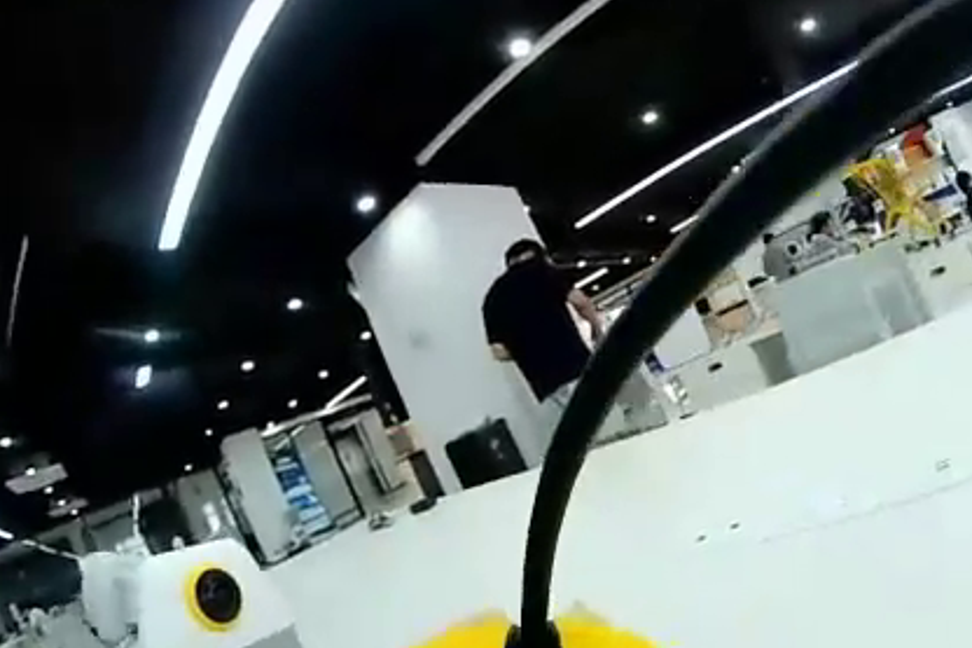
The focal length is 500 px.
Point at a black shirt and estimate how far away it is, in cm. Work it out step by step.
Position in the image: (529, 321)
Endpoints: (508, 352), (567, 302)
Size in the image = √((567 - 508)² + (352 - 302)²) = 77 px
True size ≈ 39.5 cm
Depth = focal length × true size / size in the image = 500 × 39.5 / 77 = 256.5 cm
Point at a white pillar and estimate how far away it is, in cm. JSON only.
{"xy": [431, 263], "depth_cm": 310.7}
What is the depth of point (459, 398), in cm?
317.1
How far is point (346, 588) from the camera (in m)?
0.827
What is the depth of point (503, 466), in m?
2.808
